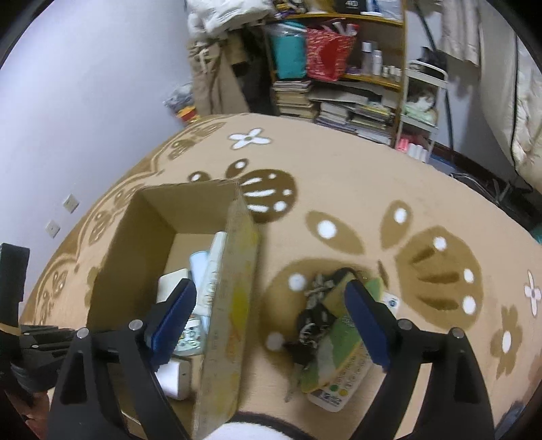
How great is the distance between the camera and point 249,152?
1.311 ft

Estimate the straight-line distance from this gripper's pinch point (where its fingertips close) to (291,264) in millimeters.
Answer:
131

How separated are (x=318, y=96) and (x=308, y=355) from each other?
1.105m

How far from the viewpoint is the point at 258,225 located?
0.294m

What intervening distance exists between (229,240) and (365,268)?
173mm

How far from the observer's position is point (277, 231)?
0.931ft

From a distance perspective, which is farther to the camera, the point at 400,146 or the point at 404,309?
the point at 400,146

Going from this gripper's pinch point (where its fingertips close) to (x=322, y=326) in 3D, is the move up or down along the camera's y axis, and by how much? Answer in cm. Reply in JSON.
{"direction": "down", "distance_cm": 7.6}

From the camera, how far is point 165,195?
0.227 meters

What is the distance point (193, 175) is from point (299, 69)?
82.7 cm

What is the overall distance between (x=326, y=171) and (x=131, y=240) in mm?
314

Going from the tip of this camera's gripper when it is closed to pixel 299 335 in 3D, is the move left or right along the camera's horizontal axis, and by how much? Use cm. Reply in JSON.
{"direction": "right", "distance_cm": 3.1}

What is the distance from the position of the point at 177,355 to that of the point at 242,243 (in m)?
0.164

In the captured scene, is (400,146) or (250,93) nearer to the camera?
(400,146)

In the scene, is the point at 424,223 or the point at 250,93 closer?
the point at 424,223

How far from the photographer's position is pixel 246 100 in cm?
108.7

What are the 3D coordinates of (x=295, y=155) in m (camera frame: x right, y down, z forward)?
(0.048, -0.130, 0.376)

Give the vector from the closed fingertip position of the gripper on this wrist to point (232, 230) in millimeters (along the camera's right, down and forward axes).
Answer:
(-33, -32, 46)

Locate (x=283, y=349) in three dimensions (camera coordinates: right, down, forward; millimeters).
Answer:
(15, 137, 202)

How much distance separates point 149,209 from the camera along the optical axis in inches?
9.60

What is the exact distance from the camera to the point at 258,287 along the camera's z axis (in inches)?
9.67

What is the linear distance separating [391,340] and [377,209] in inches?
10.13

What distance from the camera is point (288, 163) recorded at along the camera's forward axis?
0.363 metres

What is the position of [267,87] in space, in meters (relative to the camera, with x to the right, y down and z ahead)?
(-0.013, -0.807, 1.038)

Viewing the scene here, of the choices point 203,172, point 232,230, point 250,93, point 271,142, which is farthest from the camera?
point 250,93

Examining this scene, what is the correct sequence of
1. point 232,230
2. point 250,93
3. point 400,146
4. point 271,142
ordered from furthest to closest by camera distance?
point 250,93, point 400,146, point 271,142, point 232,230

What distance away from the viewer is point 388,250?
0.800ft
